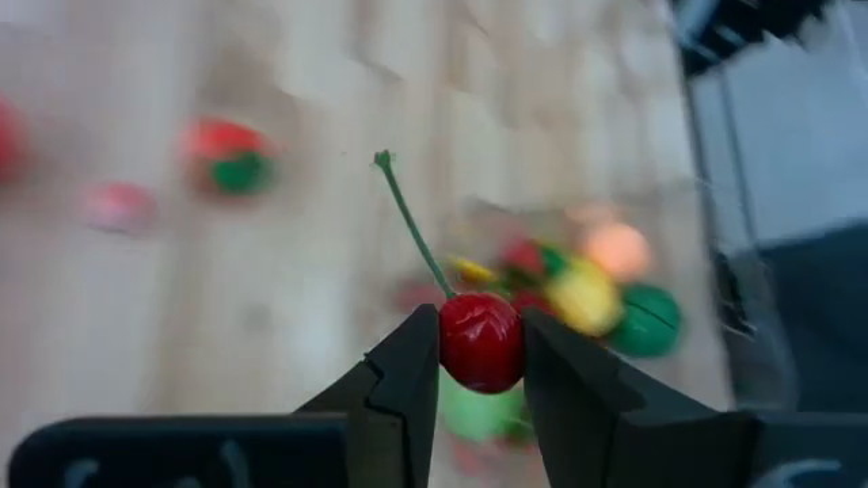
Operator: Which is nearer to the camera, would you say: the small cherry at (480, 323) or the bumpy green egg-shaped toy fruit at (643, 338)? Answer in a sentence.
Robot: The small cherry is nearer.
Operator: Estimate, in the real 3D scene, the distance from the small cherry at (480, 323) to the bumpy green egg-shaped toy fruit at (643, 338). Tell me briefly.
Robot: Around 287 millimetres, point to point.
Operator: Estimate the bumpy green egg-shaped toy fruit at (643, 338)'s real width, not how big it looks in the image. Tell me briefly.
Robot: Maybe 47 millimetres.
